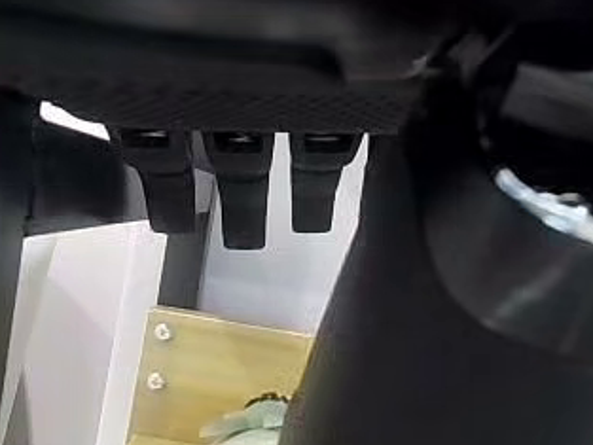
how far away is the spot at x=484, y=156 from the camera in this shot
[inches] about 2.2 inches
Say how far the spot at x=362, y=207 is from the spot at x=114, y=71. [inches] about 1.3 inches
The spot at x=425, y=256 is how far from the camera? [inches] about 2.3 inches
